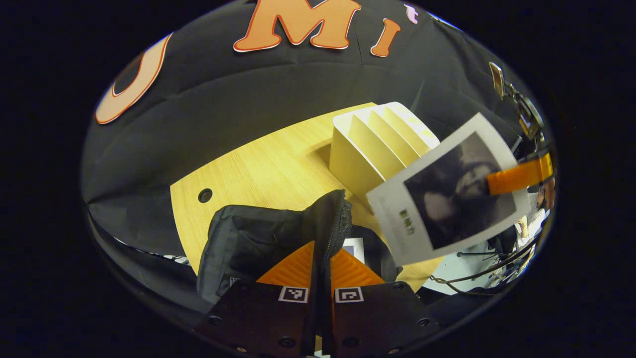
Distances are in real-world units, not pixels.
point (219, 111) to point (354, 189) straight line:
47 cm
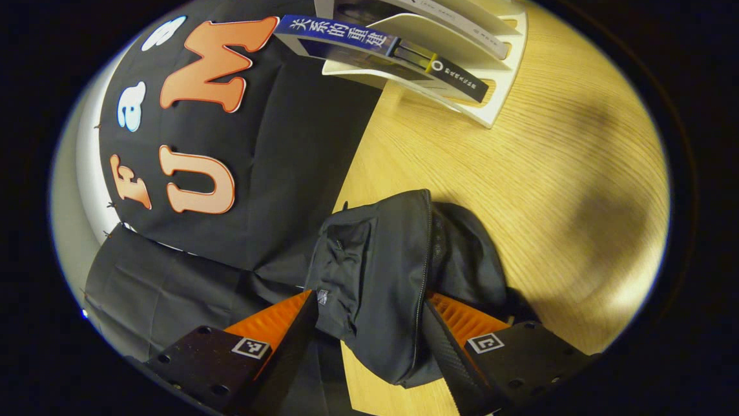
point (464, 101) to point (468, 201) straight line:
15 cm
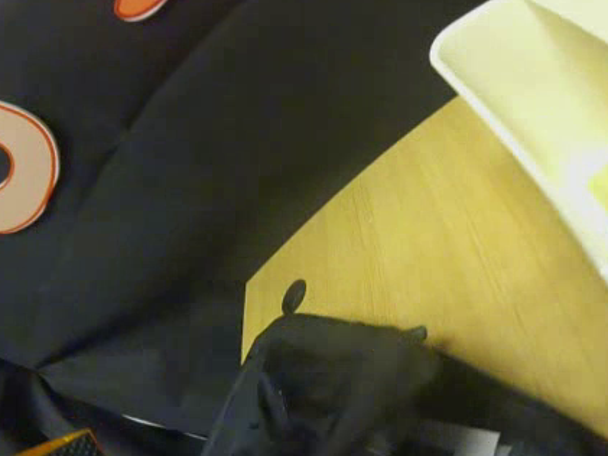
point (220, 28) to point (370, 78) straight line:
19 cm
